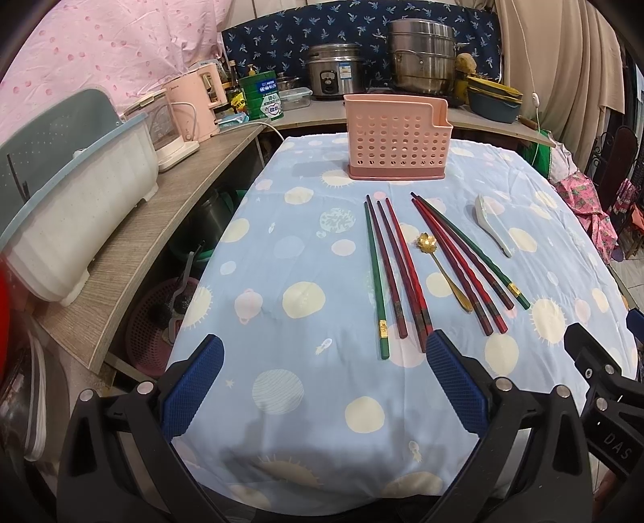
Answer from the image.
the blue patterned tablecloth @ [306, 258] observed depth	0.308 m
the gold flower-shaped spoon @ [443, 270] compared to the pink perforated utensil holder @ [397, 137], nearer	the gold flower-shaped spoon
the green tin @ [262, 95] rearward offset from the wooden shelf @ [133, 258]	0.379 m
